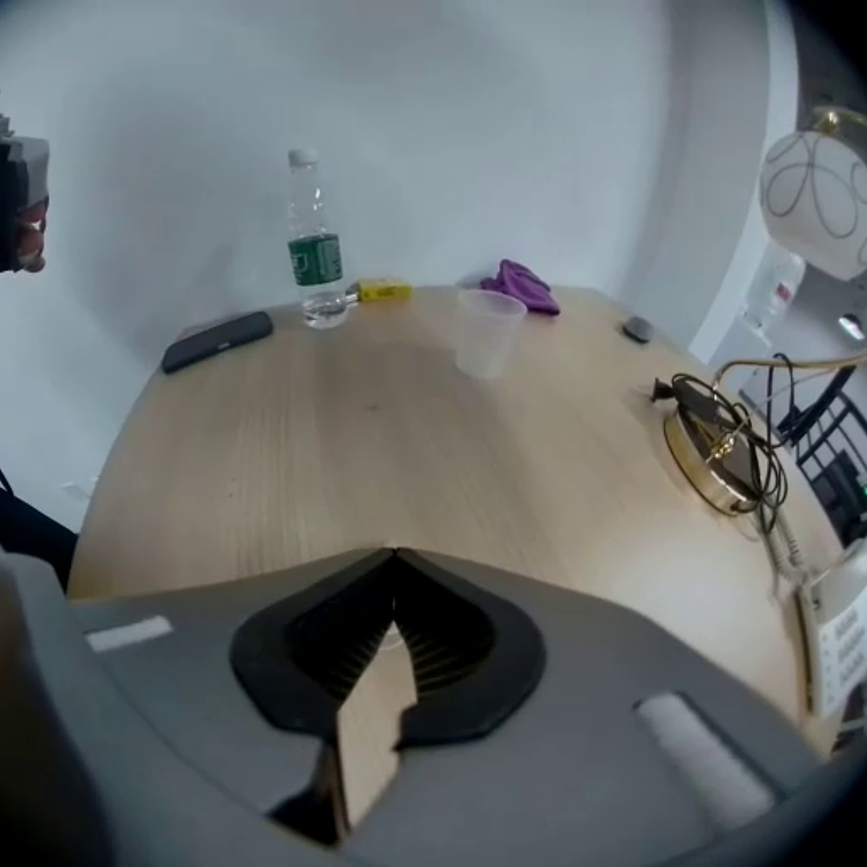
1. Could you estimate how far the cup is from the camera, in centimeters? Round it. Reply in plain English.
The camera is 23 cm from the cup.
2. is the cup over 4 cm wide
Yes.
